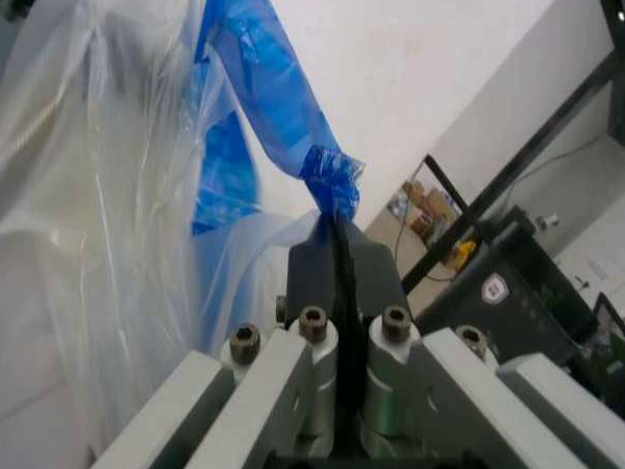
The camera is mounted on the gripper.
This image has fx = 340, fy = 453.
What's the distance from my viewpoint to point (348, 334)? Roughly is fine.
10 cm from the camera.
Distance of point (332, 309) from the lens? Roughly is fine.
About 10 cm.
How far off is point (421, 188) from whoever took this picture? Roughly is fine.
397 cm.
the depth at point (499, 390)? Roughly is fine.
It's 7 cm away.
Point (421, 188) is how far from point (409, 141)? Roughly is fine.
That's roughly 357 cm.
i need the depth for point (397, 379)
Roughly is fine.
It's 9 cm away.
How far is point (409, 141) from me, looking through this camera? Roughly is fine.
It's 58 cm away.
